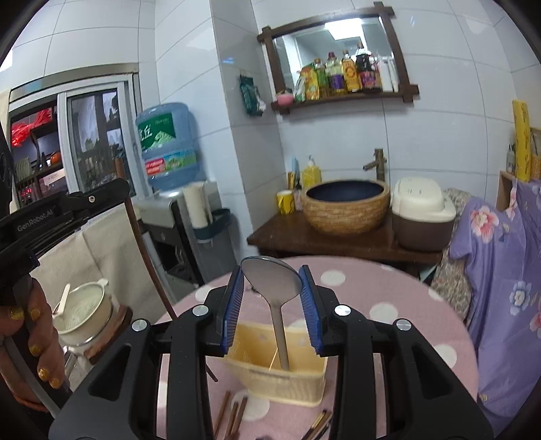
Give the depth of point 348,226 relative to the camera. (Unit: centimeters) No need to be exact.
70

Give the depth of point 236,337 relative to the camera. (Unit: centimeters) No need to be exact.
27

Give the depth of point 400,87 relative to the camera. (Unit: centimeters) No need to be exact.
66

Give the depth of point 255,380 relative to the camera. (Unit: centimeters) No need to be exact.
23

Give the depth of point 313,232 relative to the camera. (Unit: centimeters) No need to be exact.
84

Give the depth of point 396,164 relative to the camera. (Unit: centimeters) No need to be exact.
88

